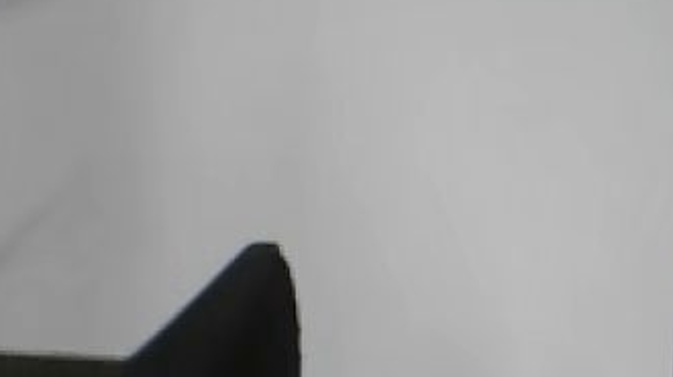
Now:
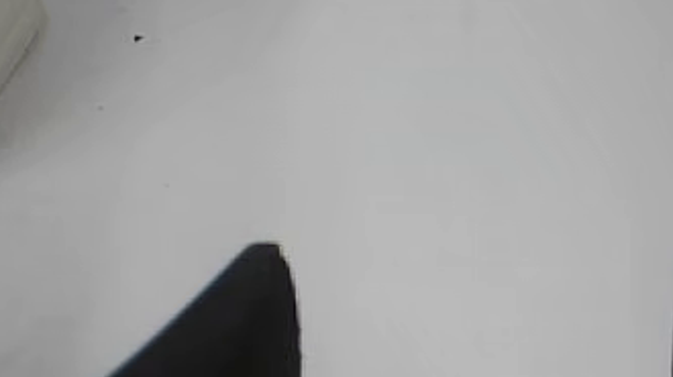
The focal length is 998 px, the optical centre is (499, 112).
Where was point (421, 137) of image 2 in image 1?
out of view
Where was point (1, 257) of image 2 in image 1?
[30, 95]
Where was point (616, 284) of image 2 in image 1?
out of view
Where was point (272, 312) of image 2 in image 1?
on the gripper
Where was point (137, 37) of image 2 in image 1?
out of view
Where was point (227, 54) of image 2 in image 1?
out of view
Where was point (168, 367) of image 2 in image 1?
on the gripper
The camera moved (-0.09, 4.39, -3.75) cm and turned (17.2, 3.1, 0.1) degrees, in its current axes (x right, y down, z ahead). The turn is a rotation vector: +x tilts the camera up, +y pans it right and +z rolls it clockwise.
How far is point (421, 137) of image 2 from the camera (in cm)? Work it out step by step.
In image 1: out of view, so can't triangulate
Estimated depth ≈ 38.9 cm
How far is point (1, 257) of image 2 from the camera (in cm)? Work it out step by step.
In image 1: (30, 95)
Lens distortion: small
With the camera's turn undone = (30, 95) rotated by (-17.2, -3.1, -0.1) degrees = (-59, 407)
Parallax in y = 407 - 257 = 150 px
Pixels from centre = 407 - 112 = 295 px
Depth = (focal length * move down - pixels from centre * move ahead) / parallax = (998 * 4.39 - 295 * (-3.75)) / 150 = (4381.22 - (-1106.25)) / 150 = 5487.47 / 150 = 36.6 cm
